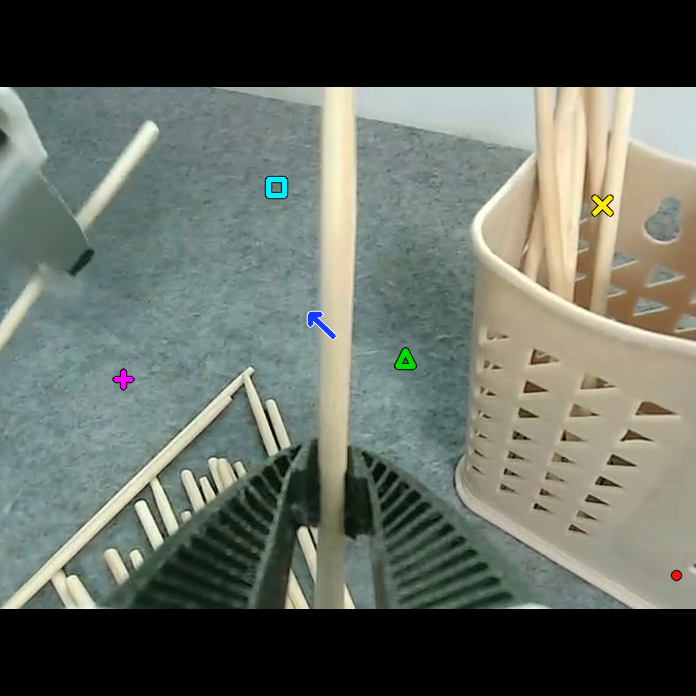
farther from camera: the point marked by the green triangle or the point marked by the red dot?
the point marked by the green triangle
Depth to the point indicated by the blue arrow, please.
0.348 meters
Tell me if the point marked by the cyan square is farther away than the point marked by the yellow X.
yes
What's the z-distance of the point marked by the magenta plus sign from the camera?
0.329 meters
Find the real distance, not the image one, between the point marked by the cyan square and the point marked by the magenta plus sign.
0.199 meters
